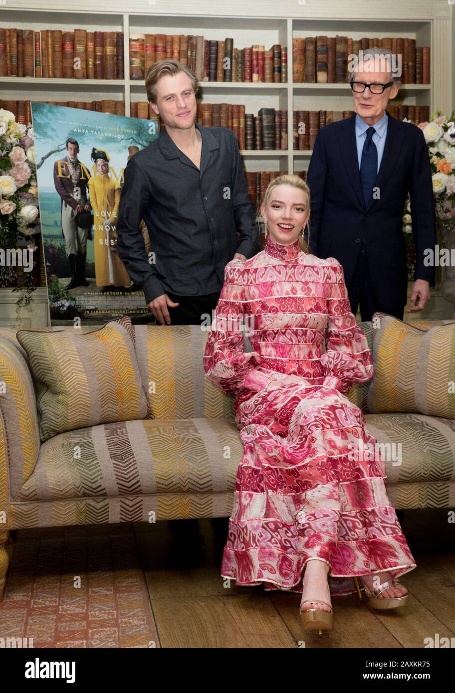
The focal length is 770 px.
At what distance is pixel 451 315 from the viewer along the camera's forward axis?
445 cm

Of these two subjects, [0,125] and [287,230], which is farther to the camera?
[0,125]

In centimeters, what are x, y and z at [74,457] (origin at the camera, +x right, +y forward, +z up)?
(-44, 219, -32)

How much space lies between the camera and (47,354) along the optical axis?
243 cm

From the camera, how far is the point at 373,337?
2.76 meters

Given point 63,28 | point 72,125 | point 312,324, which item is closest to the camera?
point 312,324

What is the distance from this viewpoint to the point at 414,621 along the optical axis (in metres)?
1.97

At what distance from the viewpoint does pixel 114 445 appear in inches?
88.5

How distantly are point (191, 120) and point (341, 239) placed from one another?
69 centimetres

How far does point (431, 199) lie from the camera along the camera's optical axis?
2.90 meters

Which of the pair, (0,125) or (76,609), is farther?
(0,125)

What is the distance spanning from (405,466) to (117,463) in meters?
0.84

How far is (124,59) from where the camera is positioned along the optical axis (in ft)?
13.6

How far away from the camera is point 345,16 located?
4.31m

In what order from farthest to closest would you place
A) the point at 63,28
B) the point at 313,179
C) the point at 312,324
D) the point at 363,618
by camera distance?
the point at 63,28, the point at 313,179, the point at 312,324, the point at 363,618

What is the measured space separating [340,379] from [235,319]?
38cm

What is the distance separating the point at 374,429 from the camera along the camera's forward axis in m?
2.40

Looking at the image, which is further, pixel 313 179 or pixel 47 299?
pixel 47 299

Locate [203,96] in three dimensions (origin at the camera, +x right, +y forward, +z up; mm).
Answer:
(-140, 4438, 1444)

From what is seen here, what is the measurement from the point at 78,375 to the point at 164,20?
2.64 metres

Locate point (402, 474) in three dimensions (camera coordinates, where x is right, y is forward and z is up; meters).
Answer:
(0.52, 2.26, -0.38)

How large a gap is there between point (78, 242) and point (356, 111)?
139 cm

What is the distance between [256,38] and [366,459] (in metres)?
3.21
